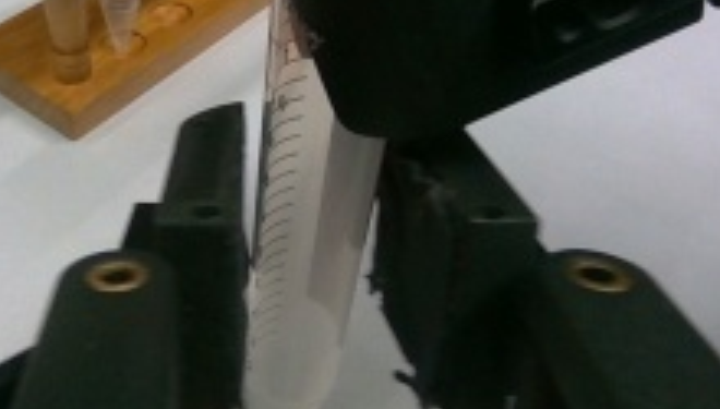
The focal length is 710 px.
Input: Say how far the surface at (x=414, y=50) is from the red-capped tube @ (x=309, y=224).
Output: around 0.027 m
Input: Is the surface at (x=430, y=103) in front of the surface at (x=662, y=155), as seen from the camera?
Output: yes
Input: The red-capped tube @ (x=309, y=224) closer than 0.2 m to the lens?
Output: yes
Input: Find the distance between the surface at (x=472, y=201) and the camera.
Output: around 0.077 m
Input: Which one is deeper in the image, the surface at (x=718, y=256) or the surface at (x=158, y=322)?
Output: the surface at (x=718, y=256)
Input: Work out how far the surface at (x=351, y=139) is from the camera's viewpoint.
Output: around 0.081 m
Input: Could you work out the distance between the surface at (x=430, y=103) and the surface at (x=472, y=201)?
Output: around 0.012 m
